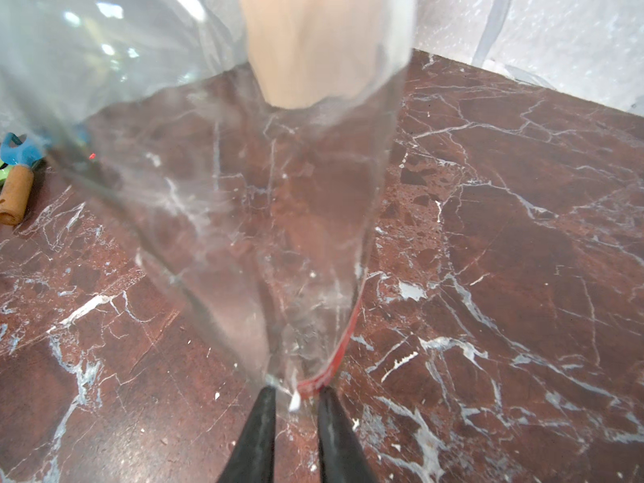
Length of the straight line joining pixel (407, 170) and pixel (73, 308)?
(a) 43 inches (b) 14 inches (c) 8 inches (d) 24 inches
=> (b) 14 inches
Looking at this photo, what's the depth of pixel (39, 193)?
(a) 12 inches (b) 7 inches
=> (a) 12 inches
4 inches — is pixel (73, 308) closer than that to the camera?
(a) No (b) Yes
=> (a) No
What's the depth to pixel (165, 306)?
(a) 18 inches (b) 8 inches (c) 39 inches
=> (b) 8 inches
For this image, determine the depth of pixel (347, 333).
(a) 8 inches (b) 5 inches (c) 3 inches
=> (a) 8 inches
